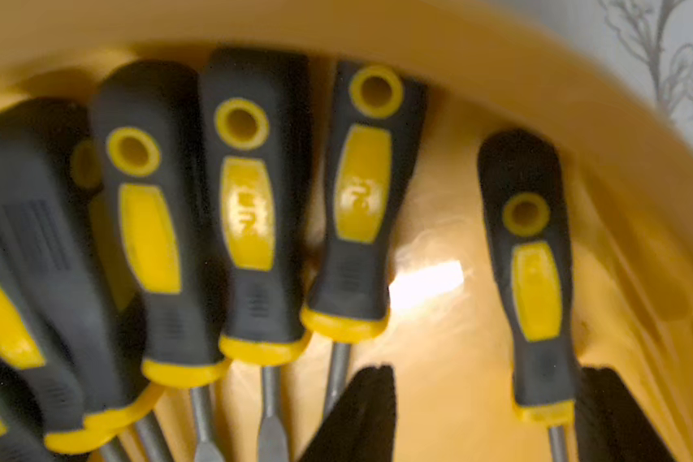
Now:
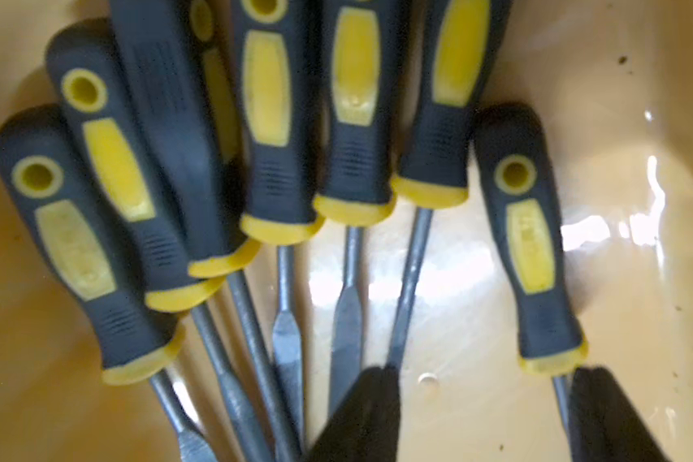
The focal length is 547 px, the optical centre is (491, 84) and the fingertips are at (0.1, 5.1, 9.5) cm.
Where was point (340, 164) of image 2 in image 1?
[244, 306]
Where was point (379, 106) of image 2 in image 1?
[279, 250]
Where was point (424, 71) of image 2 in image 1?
[327, 207]
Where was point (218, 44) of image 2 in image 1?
[95, 184]
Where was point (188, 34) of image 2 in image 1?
[67, 185]
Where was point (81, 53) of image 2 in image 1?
out of view
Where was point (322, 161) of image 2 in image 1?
[226, 300]
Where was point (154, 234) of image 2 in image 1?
[48, 379]
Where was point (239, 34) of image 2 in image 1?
[112, 186]
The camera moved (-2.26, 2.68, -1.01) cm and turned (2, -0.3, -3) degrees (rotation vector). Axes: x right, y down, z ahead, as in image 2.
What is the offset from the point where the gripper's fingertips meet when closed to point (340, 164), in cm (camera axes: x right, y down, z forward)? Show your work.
Same point in image 1: (244, 306)
Lens distortion: small
Without the rotation = (244, 306) rotated by (-2, 0.3, 3) degrees = (232, 315)
Shift in y = 315 − 164 = 151 px
Pixels from centre = 315 − 84 = 231 px
Depth = (focal length × move down − pixels from centre × move ahead) / shift = (547 × 2.68 − 231 × (-1.01)) / 151 = (1465.96 − (-233.31)) / 151 = 1699.27 / 151 = 11.3 cm
Right of the camera ≈ -3.1 cm
Down from the camera ≈ 1.5 cm
From the fingertips = (right, down, depth) − fingertips = (-3.1, 1.5, 11.3) − (0.1, 5.1, 9.5) = (-3.2, -3.6, 1.8) cm
Would closing now pinch that exact spot? no
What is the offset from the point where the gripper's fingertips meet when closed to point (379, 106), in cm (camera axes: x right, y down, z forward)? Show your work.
Same point in image 1: (279, 250)
Lens distortion: small
Without the rotation = (279, 250) rotated by (-2, 0.3, 3) degrees = (271, 259)
Shift in y = 259 − 106 = 153 px
Pixels from centre = 259 − 84 = 175 px
Depth = (focal length × move down − pixels from centre × move ahead) / shift = (547 × 2.68 − 175 × (-1.01)) / 153 = (1465.96 − (-176.75)) / 153 = 1642.71 / 153 = 10.7 cm
Right of the camera = (x − centre x) × depth / focal length = (379 − 491) × 10.7 / 547 = -2.2 cm
Down from the camera = (y − centre y) × depth / focal length = (106 − 84) × 10.7 / 547 = 0.4 cm
From the fingertips = (right, down, depth) − fingertips = (-2.2, 0.4, 10.7) − (0.1, 5.1, 9.5) = (-2.3, -4.7, 1.2) cm
Would closing now pinch that exact spot? no
